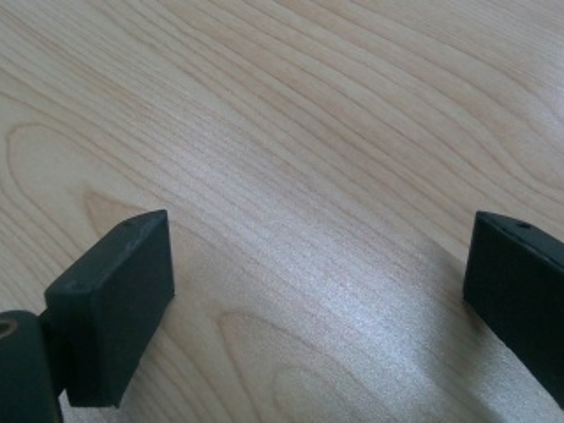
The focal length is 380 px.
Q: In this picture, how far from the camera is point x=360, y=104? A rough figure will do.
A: It's 13 cm away.
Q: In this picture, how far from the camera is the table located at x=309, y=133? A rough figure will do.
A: It's 13 cm away.
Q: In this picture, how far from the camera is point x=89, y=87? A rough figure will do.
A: It's 14 cm away.
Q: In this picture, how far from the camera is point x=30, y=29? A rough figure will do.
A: It's 16 cm away.
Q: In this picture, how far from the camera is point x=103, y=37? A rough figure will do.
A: It's 15 cm away.
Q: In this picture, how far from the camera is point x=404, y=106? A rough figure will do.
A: It's 13 cm away.
